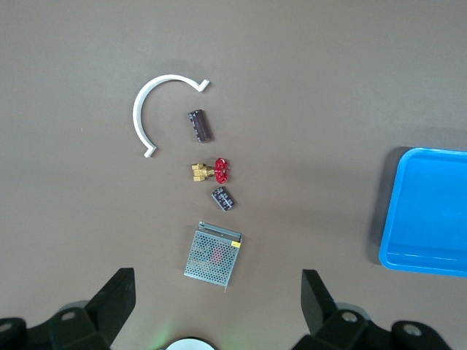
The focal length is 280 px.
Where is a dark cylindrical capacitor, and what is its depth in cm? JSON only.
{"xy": [197, 117], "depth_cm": 56.0}
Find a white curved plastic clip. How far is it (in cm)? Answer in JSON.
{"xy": [161, 79], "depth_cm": 55.5}
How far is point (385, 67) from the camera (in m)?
0.55
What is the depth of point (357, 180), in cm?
59.7
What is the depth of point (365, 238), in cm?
62.2
